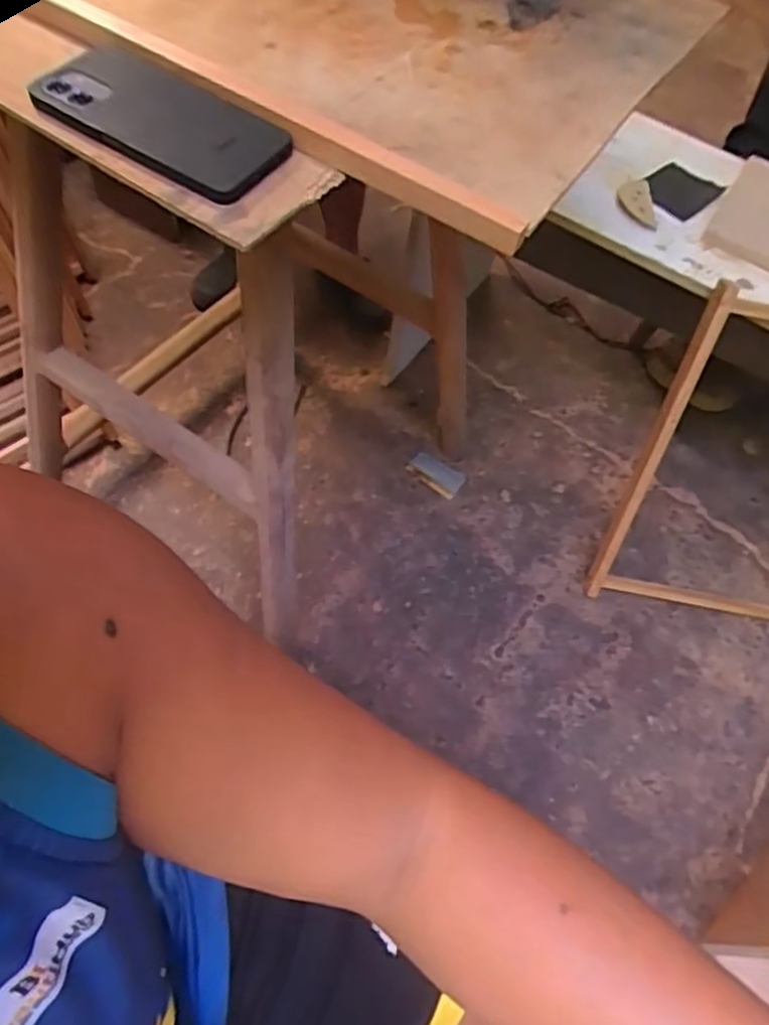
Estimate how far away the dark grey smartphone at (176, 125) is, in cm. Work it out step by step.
Edge pixels: (57, 68), (268, 176)
Real size across the line of sight ≈ 16.1 cm
Size in the image = √((268 - 57)² + (176 - 68)²) = 237 px
Focal length ≈ 670 px
Distance = focal length × real size / size in the image = 670 × 16.1 / 237 = 45.5 cm
